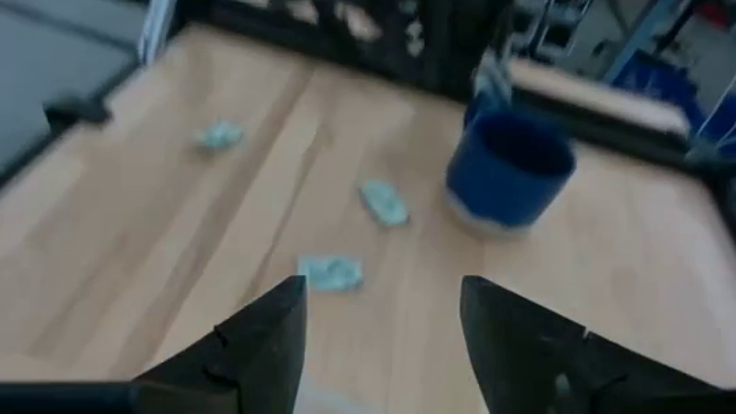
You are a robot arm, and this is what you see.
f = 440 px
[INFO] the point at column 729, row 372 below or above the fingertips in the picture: Below.
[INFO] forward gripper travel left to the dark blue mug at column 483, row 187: 29cm.
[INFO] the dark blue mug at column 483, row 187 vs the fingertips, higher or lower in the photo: Higher.
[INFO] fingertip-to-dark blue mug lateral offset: Right by 12cm.
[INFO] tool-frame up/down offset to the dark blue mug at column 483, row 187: Down by 6cm.
